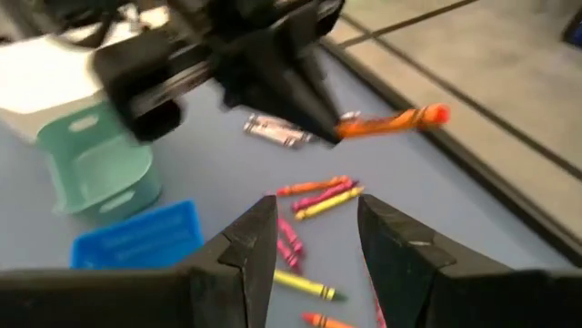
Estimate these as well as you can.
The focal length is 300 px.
[request] Is the orange crayon at [431, 117] positioned on the left of my jaws? Format: JSON
[reply] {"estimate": false}
[request] To reach the orange crayon at [431, 117], which way would the red crayon at [292, 260] need to slide across the image, right or left? Format: JSON
[reply] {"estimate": "right"}
[request] If the robot picked up the red-pink crayon at [304, 203] and carried it to the orange crayon at [431, 117], would that object end up farther from the camera or closer to it than where it started? Format: JSON
[reply] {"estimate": "closer"}
[request] Answer farther or closer: relative to the camera, which way must the orange crayon at [431, 117] move to reach the red crayon at [292, 260]? Format: JSON
[reply] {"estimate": "farther"}
[request] To get the orange crayon at [431, 117] onto the red-pink crayon at [304, 203], is the required image direction down or up? Format: JSON
[reply] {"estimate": "down"}
[request] Which way along the image's horizontal axis does the orange crayon at [431, 117] need to go to meet the red-pink crayon at [304, 203]? Reply with left or right. Format: JSON
[reply] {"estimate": "left"}
[request] in the picture, is the orange crayon at [431, 117] down or up relative to the red crayon at [292, 260]? Format: JSON
[reply] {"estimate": "up"}
